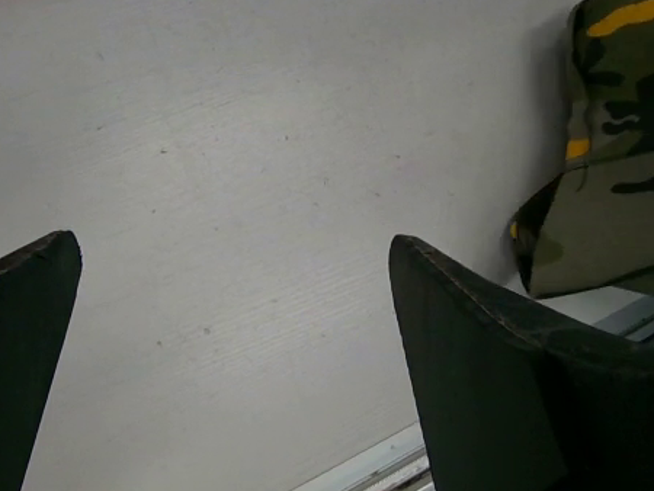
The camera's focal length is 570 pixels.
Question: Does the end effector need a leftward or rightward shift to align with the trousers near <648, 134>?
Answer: The side of the gripper that the trousers near <648, 134> is on is the right.

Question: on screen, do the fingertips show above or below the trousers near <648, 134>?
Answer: The fingertips appear below the trousers near <648, 134> in the photo.

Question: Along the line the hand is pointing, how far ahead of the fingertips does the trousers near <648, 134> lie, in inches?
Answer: The approach-axis offset between the TCP and the trousers near <648, 134> is 8.9 in.

